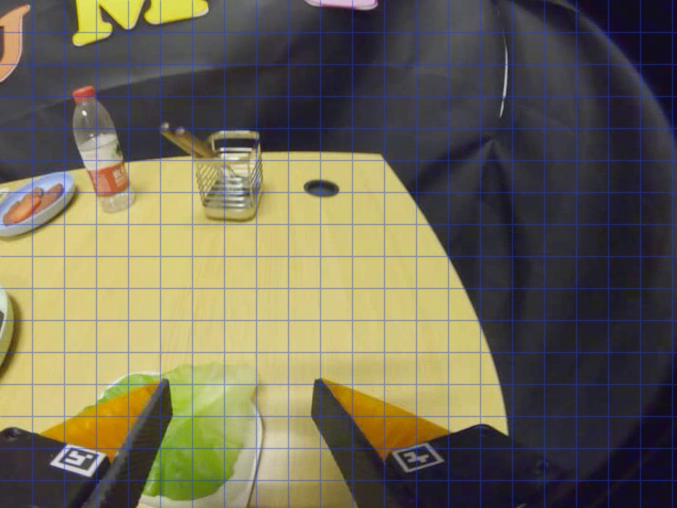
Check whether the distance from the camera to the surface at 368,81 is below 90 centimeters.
Yes.
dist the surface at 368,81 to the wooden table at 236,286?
59.8 centimeters.
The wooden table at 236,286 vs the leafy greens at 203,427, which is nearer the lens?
The leafy greens.
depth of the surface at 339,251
36.5 centimeters.
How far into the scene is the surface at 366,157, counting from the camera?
58.6 centimeters.
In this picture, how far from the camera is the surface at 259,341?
25.2 centimeters.
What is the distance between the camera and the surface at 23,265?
24.9 centimeters.
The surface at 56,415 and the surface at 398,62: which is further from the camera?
The surface at 398,62.
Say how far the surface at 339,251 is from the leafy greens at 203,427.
26.3 centimeters.
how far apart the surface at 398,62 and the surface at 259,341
69.9 centimeters.
